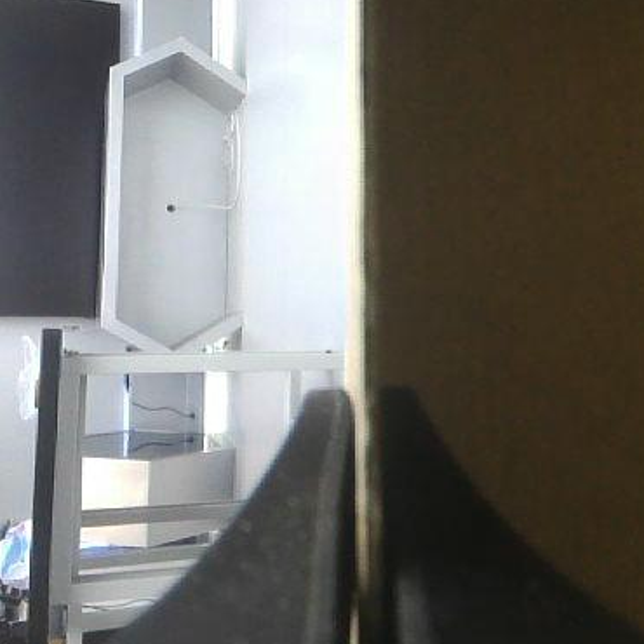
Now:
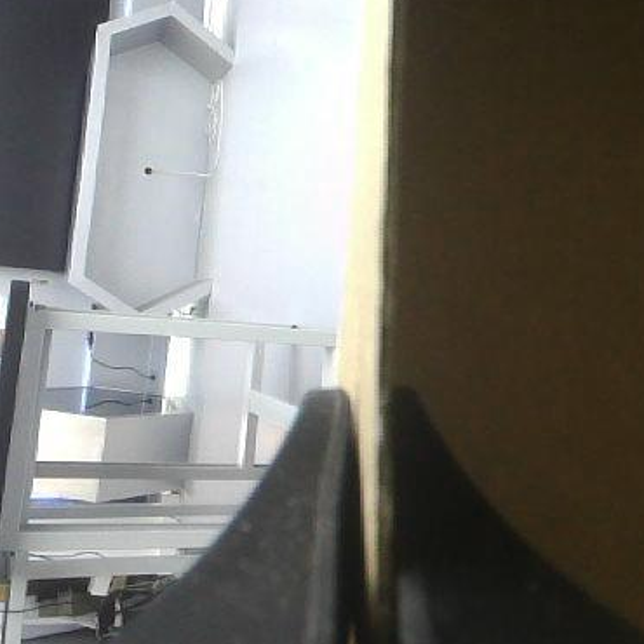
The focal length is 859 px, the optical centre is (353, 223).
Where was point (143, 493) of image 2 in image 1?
[192, 534]
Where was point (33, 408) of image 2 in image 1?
[74, 456]
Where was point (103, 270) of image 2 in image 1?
[134, 312]
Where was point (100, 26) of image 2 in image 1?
[112, 69]
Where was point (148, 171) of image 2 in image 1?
[171, 208]
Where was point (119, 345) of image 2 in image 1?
[156, 386]
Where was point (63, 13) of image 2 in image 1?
[74, 60]
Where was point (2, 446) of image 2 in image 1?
[46, 497]
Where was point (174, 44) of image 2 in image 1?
[187, 80]
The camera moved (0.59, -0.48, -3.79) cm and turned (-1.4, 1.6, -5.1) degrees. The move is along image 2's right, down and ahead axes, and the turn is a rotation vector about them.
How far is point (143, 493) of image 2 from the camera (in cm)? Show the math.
Match in image 1: (192, 534)
Lens distortion: small
With the camera's turn undone = (192, 534) rotated by (1.4, -1.6, 5.1) degrees = (142, 496)
Disparity in y = 496 - 493 = 3 px, too small to triangulate
Estimated depth: about 357.2 cm
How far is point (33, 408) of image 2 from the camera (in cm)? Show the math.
Match in image 1: (74, 456)
Lens distortion: small
With the camera's turn undone = (74, 456) rotated by (1.4, -1.6, 5.1) degrees = (30, 409)
Disparity in x = 30 - 33 = -3 px, too small to triangulate
Estimated depth: about 229.1 cm
